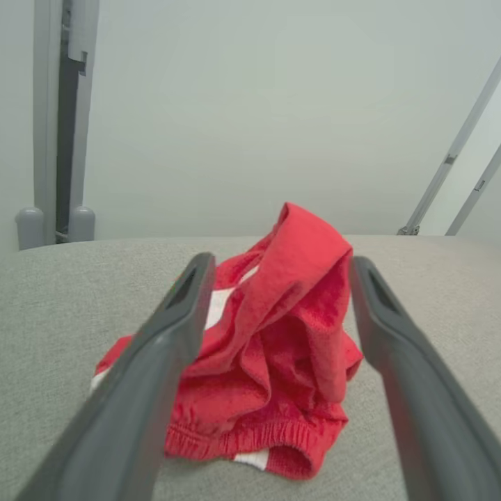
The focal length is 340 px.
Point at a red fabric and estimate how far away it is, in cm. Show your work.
Location: (260, 395)
Edge pixels: (251, 451), (311, 213)
Apparent size = √((311 - 251)² + (451 - 213)²) = 245 px
Physical size ≈ 13.9 cm
Distance from the camera = focal length × physical size / apparent size = 340 × 13.9 / 245 = 19.3 cm
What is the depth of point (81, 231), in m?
0.62
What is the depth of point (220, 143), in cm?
67.9
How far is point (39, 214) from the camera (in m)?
0.57
